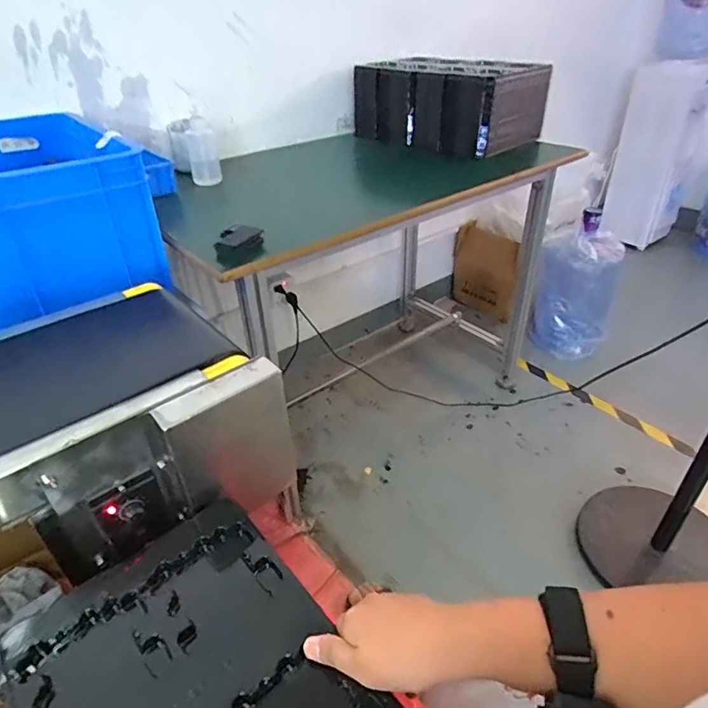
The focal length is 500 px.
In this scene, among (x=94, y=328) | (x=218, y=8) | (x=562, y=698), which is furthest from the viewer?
(x=218, y=8)

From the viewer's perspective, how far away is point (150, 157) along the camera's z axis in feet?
3.416

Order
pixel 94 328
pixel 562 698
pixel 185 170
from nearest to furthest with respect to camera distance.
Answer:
1. pixel 562 698
2. pixel 94 328
3. pixel 185 170

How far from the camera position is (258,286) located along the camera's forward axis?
851mm

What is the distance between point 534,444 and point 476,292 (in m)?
0.813

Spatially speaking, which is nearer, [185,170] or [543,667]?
[543,667]

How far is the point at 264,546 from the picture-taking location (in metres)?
0.463

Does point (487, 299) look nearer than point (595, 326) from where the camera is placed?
No

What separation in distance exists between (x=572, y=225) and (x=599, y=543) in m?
1.036

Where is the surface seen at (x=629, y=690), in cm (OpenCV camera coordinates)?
(16.5, 20.2, 30.1)

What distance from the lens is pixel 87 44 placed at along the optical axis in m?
0.988

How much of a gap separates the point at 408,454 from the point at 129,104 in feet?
3.738

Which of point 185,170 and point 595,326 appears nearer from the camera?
point 185,170

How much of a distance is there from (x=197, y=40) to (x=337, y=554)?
4.536 feet

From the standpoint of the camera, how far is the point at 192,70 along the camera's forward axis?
139.7 cm

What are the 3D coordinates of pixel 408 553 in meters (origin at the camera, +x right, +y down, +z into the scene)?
(0.136, 0.493, 1.241)

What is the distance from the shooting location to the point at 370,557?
4.000 feet

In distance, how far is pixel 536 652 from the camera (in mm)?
315

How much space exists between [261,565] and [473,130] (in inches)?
41.82

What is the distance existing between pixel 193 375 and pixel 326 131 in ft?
3.801

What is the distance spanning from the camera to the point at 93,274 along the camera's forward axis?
748 millimetres

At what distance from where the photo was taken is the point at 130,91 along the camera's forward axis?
1073mm

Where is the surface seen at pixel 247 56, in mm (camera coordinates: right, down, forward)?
(-283, -791, 1332)
